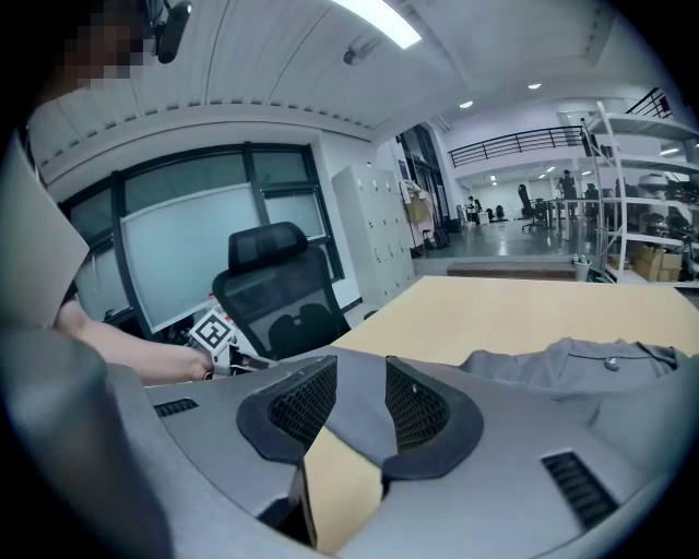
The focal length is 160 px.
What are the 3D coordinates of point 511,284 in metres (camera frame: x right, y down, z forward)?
(0.490, 0.012, 0.420)

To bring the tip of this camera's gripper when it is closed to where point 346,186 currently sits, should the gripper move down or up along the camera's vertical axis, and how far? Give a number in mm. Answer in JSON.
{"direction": "up", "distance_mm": 1217}

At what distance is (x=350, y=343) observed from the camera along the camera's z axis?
1.286 feet

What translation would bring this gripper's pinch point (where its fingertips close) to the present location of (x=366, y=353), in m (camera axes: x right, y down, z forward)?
(0.022, 0.098, 0.220)

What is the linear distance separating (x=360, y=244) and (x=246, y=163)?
183.8 centimetres

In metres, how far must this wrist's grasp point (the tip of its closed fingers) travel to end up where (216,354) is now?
0.273

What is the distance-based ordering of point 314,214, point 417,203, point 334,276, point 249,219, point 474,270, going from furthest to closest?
point 417,203 > point 334,276 > point 314,214 > point 474,270 > point 249,219

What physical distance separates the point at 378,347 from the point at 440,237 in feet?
12.005

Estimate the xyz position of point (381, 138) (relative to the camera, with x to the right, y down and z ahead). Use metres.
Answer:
(0.400, -2.572, 2.413)

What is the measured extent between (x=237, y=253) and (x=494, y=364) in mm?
781

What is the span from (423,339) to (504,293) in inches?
12.02

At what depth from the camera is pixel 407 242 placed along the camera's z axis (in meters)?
2.484

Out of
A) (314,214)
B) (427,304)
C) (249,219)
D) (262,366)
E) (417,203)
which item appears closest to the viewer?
(262,366)

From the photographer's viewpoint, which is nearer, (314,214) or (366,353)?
(366,353)

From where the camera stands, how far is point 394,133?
2.257m

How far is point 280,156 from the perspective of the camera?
1.917 m

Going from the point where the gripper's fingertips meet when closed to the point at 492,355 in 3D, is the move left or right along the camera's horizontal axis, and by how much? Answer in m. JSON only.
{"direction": "right", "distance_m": 0.211}

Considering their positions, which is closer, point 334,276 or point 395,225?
point 395,225

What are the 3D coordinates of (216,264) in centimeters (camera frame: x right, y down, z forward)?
(-161.7, -18.2, 152.7)

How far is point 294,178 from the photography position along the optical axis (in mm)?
2114

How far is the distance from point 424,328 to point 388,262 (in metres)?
1.847

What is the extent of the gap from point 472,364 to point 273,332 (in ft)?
2.170

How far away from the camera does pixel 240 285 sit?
56.5 centimetres

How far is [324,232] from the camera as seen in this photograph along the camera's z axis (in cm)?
240.0

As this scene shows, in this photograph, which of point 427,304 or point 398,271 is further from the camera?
point 398,271

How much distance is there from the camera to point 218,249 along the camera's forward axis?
1.530 m

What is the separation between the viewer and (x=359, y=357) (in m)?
0.321
